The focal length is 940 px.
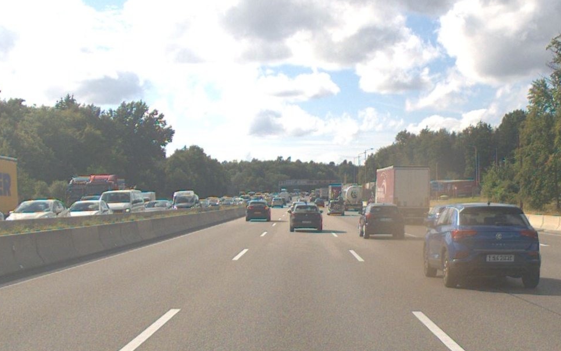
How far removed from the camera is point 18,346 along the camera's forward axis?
10.2 m

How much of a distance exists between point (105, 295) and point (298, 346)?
6.43 metres

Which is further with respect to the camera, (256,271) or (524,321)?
(256,271)

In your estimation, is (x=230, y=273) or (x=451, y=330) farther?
(x=230, y=273)

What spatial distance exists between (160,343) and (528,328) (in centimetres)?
450

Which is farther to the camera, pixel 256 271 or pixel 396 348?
pixel 256 271

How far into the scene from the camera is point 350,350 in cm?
984

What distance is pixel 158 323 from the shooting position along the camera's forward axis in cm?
1194

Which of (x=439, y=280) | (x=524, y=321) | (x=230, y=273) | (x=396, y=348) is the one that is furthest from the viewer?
(x=230, y=273)

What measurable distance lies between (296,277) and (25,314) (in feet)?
25.0

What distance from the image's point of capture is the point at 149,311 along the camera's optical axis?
13.5 metres

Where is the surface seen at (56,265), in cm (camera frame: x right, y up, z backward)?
(-549, -210, -2326)

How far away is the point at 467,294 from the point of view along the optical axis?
16.0 metres

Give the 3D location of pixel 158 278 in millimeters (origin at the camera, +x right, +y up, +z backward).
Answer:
(-2477, -2003, -19245)

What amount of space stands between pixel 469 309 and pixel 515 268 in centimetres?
231

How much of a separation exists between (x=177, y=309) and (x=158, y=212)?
3617 cm

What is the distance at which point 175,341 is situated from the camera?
10441 mm

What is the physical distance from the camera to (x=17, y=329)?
1143 cm

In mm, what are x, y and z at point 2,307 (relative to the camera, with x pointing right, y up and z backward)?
(-4073, -1850, -13922)

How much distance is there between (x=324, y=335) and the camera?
11.0 meters

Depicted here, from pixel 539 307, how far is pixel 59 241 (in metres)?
14.2

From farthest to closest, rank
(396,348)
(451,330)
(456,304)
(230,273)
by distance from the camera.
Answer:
1. (230,273)
2. (456,304)
3. (451,330)
4. (396,348)

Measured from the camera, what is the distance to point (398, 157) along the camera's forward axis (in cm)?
6393
